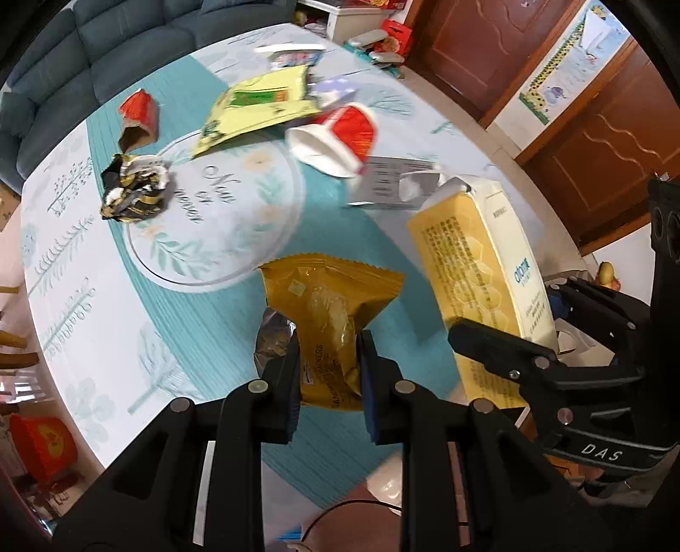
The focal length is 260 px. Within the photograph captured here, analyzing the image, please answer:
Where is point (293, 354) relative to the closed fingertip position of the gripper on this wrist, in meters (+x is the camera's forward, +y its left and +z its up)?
(-0.031, 0.016, 0.000)

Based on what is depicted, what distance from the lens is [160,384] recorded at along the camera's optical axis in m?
0.176

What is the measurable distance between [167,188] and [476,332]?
0.971 ft

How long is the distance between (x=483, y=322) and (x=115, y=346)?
28.9 centimetres

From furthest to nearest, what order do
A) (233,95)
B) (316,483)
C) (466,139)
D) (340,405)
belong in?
(466,139), (233,95), (316,483), (340,405)

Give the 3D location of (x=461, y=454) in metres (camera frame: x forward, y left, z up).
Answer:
(0.057, -0.038, -0.056)

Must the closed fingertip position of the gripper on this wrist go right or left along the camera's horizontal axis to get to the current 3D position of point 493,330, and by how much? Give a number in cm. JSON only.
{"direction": "right", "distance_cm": 7.2}

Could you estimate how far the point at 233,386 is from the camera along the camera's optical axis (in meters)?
0.189

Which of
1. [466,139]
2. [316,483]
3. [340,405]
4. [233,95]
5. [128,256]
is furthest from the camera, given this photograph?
[466,139]

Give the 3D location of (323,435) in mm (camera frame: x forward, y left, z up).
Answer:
(187, 8, -142)

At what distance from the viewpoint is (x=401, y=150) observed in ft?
0.965

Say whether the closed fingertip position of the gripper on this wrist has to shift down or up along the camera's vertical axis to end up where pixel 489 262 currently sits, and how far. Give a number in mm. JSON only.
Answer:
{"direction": "up", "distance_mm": 37}

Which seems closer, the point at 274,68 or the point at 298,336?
the point at 298,336

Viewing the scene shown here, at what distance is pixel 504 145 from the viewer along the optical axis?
142.9 centimetres

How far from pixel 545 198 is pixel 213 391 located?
209.5cm

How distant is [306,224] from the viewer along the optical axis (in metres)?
0.243

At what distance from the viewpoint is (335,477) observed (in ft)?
0.576

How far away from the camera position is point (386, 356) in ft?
0.714

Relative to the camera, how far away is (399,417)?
69 mm

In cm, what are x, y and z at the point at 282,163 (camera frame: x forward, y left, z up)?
(26.0, 5.4, 11.0)

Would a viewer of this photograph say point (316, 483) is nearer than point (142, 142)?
Yes

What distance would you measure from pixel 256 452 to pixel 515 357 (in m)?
0.104

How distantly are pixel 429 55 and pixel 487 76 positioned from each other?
50.7 centimetres

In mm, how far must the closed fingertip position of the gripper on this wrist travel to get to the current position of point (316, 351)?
25

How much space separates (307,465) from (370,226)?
231 millimetres

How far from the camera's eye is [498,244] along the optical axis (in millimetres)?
98
